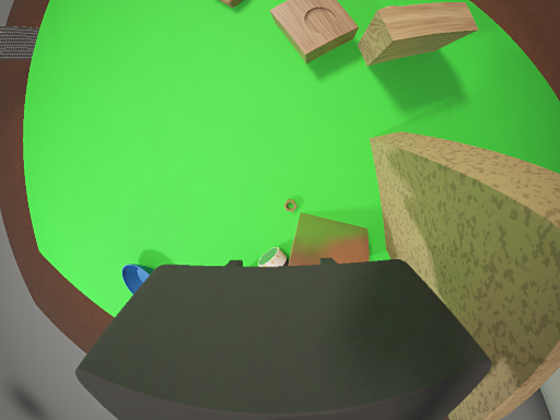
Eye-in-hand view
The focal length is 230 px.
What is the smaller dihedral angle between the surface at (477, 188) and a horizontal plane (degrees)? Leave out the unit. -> 90
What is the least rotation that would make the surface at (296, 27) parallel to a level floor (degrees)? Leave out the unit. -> 0
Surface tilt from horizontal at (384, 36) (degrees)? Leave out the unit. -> 89
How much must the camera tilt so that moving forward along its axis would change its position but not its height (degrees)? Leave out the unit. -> 67
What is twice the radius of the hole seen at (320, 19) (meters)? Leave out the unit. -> 0.030
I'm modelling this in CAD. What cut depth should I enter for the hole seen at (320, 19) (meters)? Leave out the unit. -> 0.003
